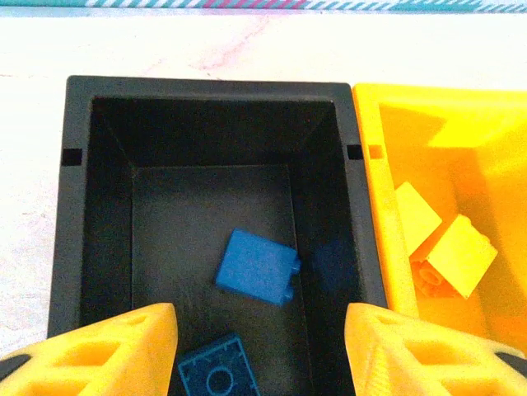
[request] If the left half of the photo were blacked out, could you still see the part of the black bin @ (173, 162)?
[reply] no
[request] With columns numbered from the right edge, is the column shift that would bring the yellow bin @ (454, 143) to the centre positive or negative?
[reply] positive
